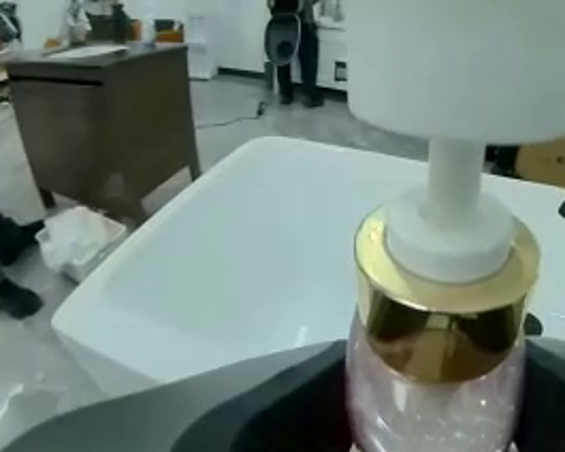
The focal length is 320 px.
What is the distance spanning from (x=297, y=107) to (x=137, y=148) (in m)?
2.060

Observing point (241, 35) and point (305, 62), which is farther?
point (241, 35)

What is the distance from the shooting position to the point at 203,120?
2.872m

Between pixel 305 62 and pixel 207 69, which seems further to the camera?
pixel 207 69

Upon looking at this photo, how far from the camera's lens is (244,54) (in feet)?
12.415

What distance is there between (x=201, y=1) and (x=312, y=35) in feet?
5.237

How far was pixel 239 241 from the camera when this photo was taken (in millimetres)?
702

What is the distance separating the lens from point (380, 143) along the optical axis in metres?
2.472

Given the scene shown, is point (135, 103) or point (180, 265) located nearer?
point (180, 265)

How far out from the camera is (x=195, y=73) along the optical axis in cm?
387.4

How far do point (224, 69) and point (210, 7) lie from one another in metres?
0.772

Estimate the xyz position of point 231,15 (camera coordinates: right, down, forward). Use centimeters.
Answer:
(-77.2, -242.2, 356.9)

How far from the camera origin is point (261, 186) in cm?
84.3

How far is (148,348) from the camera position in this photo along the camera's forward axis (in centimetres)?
45.1

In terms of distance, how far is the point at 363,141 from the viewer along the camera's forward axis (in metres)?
2.492

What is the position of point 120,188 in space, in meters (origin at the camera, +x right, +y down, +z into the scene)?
(-0.672, -0.137, 1.386)

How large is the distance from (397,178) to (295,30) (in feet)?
8.252

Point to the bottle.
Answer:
(433,359)
